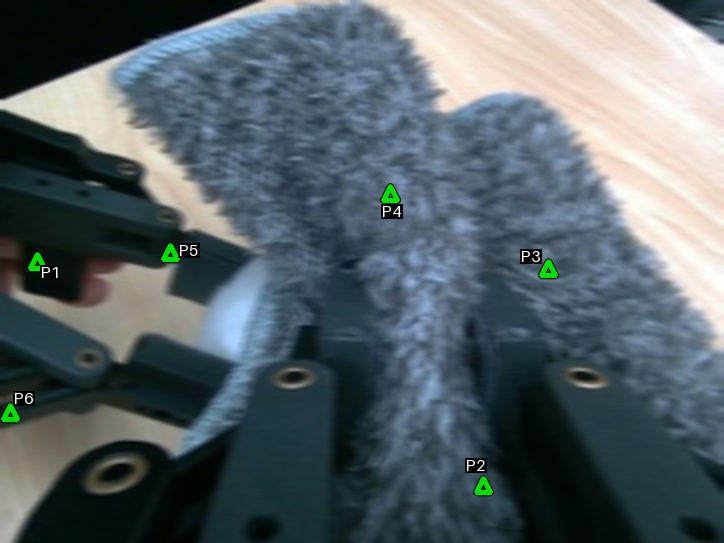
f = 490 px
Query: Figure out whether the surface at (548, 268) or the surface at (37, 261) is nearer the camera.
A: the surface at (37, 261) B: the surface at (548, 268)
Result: B
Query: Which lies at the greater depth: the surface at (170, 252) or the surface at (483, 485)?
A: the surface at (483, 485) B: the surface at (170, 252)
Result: B
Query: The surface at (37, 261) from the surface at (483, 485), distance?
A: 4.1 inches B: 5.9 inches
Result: B
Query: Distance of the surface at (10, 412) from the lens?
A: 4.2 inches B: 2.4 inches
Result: A
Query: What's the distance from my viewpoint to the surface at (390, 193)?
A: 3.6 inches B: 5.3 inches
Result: A
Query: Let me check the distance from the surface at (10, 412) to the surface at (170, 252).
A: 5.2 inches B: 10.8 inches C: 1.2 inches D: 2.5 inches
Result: D
